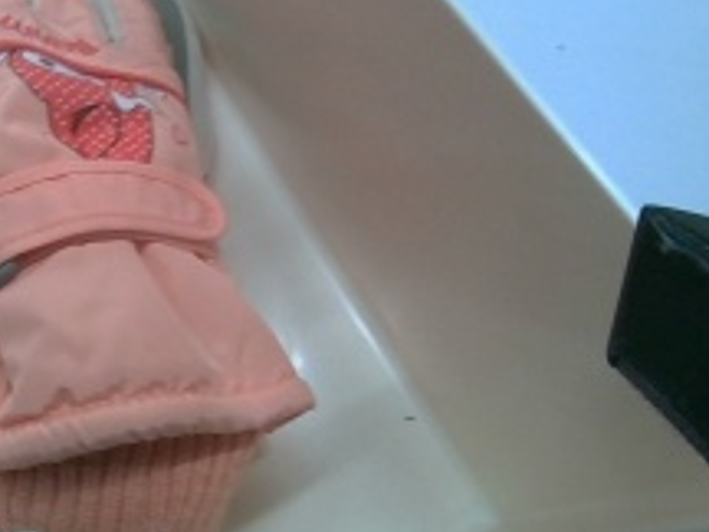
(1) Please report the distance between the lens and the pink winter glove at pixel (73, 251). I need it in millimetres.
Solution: 151 mm
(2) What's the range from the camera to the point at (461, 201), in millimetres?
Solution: 190 mm
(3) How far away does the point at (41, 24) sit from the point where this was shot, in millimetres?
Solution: 196 mm
